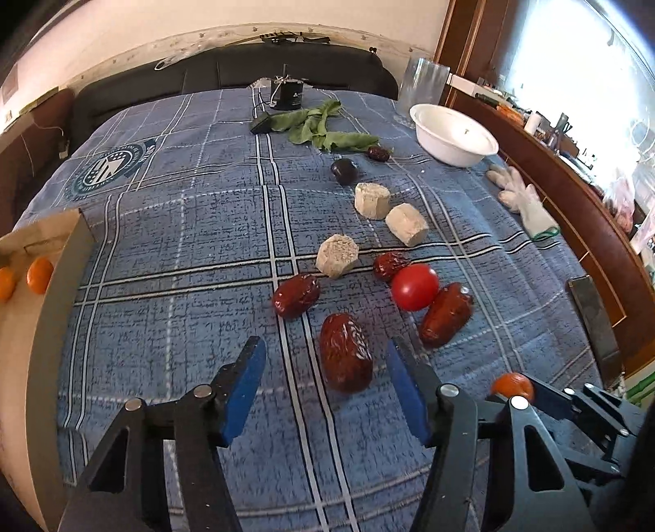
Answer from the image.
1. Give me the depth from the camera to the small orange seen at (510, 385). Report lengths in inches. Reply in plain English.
The small orange seen at (510, 385) has a depth from the camera of 4.5 in.
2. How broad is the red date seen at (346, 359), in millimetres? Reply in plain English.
In reality, the red date seen at (346, 359) is 24 mm wide.
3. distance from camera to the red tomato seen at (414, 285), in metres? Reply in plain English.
Looking through the camera, the red tomato seen at (414, 285) is about 0.146 m away.
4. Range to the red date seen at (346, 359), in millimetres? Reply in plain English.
The camera is separated from the red date seen at (346, 359) by 116 mm.
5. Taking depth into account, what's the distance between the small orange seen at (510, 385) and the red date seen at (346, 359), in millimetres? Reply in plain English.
The actual distance between the small orange seen at (510, 385) and the red date seen at (346, 359) is close to 109 mm.
